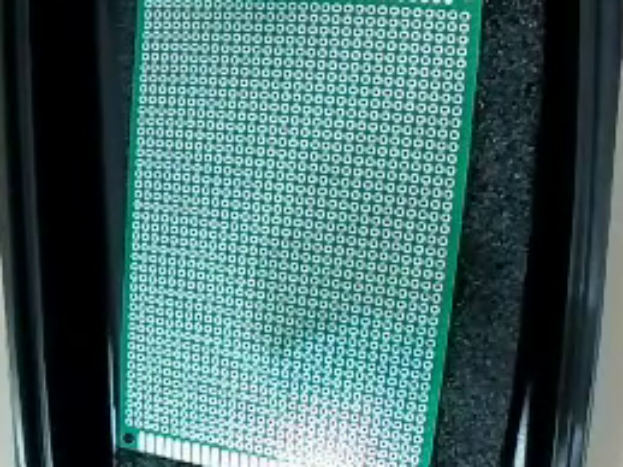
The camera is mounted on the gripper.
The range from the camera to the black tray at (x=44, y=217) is 19.9 cm.
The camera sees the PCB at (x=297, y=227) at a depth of 19.7 cm.
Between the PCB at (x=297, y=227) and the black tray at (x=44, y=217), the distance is 6.0 cm.
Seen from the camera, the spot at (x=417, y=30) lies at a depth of 18.4 cm.
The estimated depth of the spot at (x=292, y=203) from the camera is 19.7 cm.
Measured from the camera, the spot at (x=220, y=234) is 20.2 cm away.
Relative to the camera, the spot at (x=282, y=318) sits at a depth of 20.0 cm.
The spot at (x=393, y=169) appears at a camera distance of 19.0 cm.
